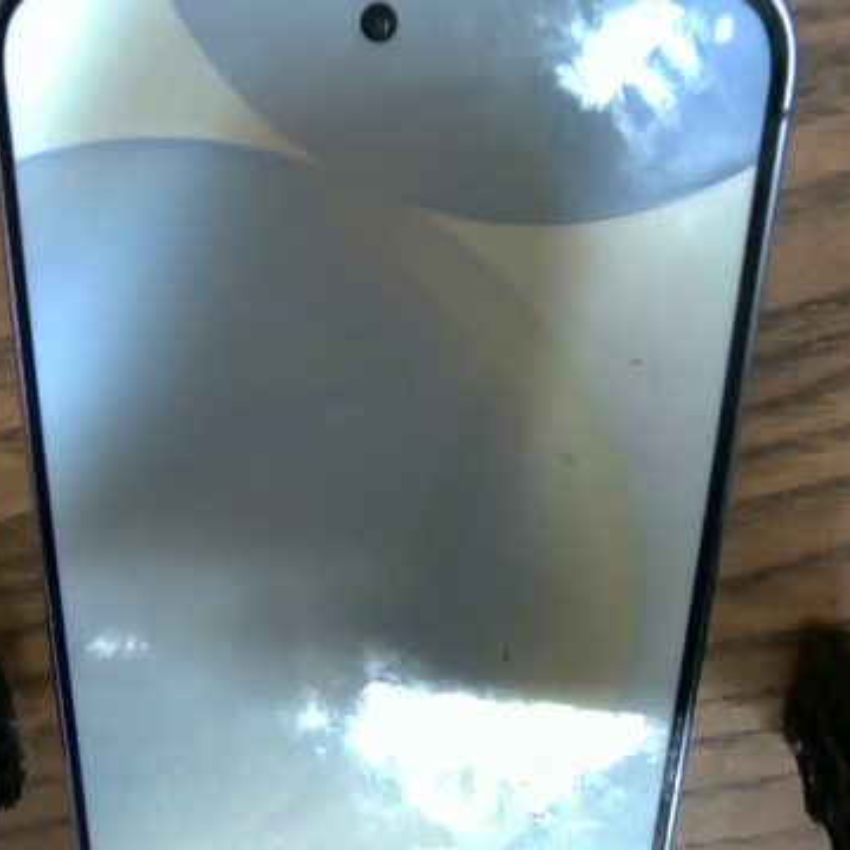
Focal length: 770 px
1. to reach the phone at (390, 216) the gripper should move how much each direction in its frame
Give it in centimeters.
0.2 right / 5.8 up / 0.5 forward
